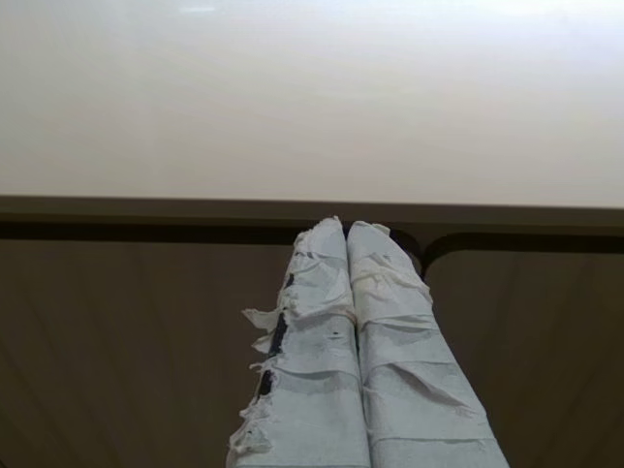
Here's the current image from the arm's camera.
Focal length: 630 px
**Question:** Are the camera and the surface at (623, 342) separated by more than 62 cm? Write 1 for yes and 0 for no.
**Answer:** 0

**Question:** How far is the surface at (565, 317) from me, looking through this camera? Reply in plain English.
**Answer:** Somewhere near 45.5 cm.

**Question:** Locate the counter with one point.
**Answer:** (350, 90)

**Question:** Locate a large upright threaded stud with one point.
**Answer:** No large upright threaded stud in view, so I can't say.

